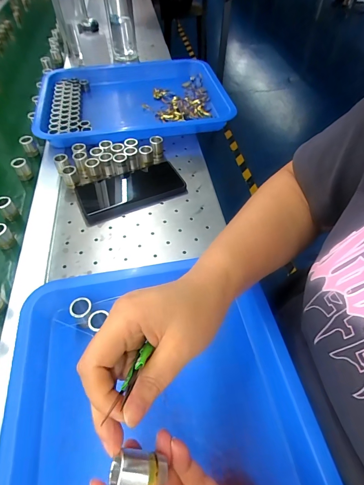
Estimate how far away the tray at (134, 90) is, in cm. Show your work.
Edges: (31, 126), (234, 104)
Real size parallel to the image plane ≈ 44.0 cm
Size in the image = sqrt((234 - 31)^2 + (126 - 104)^2) = 204 px
Focal length ≈ 300 px
Depth = focal length * real size / size in the image = 300 * 44.0 / 204 = 64.7 cm
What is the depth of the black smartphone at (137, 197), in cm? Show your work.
Edges: (79, 208), (182, 177)
Real size parallel to the image plane ≈ 17.0 cm
Size in the image = sqrt((182 - 79)^2 + (208 - 177)^2) = 108 px
Depth = focal length * real size / size in the image = 300 * 17.0 / 108 = 47.2 cm
